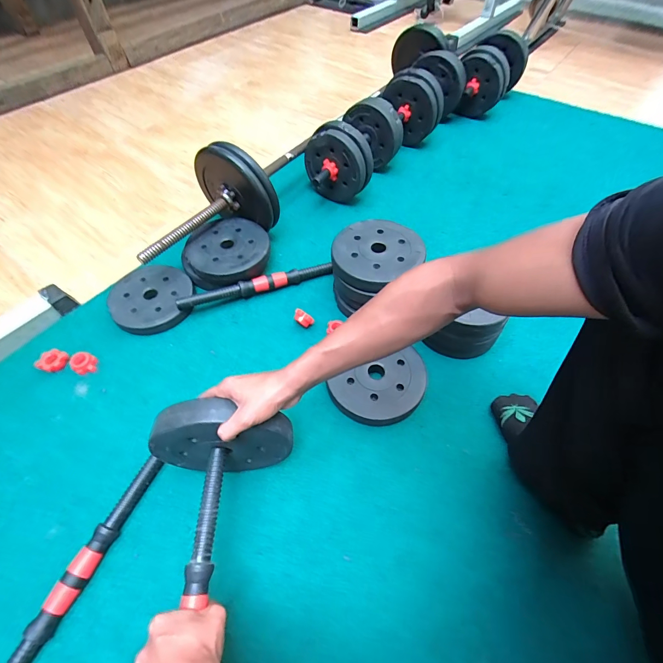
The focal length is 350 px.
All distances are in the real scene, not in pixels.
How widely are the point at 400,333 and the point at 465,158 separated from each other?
962 millimetres

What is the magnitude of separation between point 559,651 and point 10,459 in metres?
0.862

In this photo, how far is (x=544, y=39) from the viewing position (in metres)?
2.031

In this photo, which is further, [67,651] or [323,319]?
[323,319]

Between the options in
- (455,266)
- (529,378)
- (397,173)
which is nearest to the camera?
(455,266)

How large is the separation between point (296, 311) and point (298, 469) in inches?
11.94

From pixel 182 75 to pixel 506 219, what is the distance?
1.377m

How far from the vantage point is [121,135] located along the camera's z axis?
3.913 ft

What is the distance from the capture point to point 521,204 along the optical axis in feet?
3.346

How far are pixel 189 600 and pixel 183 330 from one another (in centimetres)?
47.7

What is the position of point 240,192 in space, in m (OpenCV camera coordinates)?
(-0.200, -0.305, 0.767)

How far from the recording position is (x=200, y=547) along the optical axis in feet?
1.361

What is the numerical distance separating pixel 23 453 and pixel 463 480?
735 millimetres

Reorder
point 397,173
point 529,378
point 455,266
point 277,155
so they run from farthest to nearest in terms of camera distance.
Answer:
1. point 277,155
2. point 397,173
3. point 529,378
4. point 455,266

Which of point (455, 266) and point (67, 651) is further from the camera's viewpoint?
point (67, 651)

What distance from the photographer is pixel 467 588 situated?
483mm

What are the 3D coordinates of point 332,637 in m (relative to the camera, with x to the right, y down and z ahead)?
(0.002, 0.398, 0.454)

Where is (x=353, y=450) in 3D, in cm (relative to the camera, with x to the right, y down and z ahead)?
(3.7, 20.2, 59.4)

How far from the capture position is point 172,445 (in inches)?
18.38

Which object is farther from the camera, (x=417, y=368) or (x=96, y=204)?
(x=96, y=204)

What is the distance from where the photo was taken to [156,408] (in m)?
0.629

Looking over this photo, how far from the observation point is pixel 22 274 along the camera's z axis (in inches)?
33.02

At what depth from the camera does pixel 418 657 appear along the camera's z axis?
17.38 inches
